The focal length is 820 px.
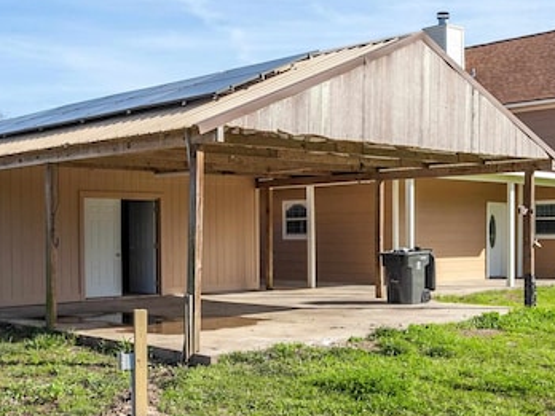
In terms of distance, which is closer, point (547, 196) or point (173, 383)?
point (173, 383)

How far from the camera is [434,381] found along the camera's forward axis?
711cm

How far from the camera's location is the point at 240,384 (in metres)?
7.13

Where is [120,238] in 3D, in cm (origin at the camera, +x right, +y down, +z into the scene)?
(-290, 56, 1514)

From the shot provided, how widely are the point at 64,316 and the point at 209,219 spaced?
4809mm

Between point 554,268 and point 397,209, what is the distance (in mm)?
5875

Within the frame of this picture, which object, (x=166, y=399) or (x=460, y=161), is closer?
(x=166, y=399)

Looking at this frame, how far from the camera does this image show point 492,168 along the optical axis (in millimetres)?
13844

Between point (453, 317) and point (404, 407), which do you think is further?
point (453, 317)

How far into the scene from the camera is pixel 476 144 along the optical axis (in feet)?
39.3

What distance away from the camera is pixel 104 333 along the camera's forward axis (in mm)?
9929

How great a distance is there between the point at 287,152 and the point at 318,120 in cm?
245

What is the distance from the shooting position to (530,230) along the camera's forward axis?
13218 millimetres

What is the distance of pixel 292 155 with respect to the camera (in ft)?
40.2

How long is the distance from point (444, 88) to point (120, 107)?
4.55 m

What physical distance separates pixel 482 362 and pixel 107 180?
8588 millimetres

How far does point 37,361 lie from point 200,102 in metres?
3.39

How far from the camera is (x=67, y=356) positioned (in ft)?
28.7

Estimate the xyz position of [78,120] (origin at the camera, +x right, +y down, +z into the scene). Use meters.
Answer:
(-2.94, -1.29, 12.20)

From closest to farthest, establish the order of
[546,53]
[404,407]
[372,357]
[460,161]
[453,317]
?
[404,407] < [372,357] < [453,317] < [460,161] < [546,53]

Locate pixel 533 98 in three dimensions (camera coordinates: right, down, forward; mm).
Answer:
(6309, -2705, 20511)

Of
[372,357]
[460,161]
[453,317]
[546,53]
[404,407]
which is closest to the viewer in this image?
[404,407]

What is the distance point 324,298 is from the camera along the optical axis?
14.6 m
